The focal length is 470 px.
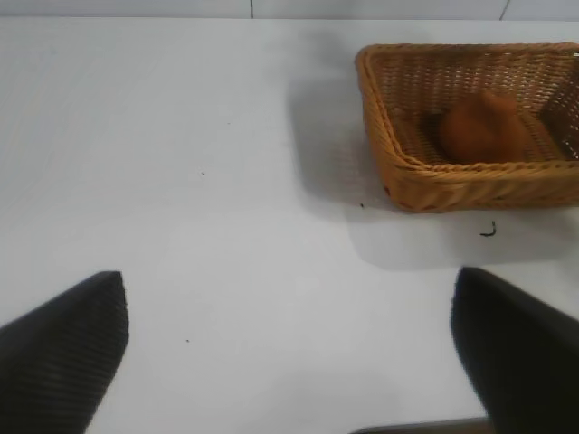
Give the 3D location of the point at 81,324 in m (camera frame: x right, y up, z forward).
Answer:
(-0.045, -0.025, 0.100)

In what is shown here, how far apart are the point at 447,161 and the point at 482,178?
135 mm

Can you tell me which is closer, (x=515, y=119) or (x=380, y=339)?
(x=380, y=339)

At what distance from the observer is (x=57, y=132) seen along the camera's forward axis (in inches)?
20.05

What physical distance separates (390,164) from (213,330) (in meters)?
0.20

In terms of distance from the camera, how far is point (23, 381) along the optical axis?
0.259 ft

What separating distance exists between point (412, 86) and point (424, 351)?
0.971 feet

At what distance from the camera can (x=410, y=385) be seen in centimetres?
36.9

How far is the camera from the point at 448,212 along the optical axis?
0.48 m

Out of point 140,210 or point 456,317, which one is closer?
point 456,317

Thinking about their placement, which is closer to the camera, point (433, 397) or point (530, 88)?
point (433, 397)

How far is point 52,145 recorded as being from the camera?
497 mm

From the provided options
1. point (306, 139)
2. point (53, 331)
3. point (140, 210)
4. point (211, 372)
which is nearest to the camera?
point (53, 331)

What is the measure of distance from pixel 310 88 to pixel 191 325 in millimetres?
338

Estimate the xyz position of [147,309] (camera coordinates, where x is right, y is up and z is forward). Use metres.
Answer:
(-0.123, -0.087, 0.390)

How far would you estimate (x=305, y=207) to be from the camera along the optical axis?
1.542ft

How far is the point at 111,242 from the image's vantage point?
42.7cm

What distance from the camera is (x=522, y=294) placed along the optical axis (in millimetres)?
103

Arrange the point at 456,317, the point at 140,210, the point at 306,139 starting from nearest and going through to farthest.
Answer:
the point at 456,317, the point at 140,210, the point at 306,139

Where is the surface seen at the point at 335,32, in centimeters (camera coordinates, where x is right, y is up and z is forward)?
(5.8, 24.9, 67.4)

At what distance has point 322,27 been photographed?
0.68 m

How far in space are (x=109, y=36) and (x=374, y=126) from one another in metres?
0.40

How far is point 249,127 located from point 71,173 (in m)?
0.19
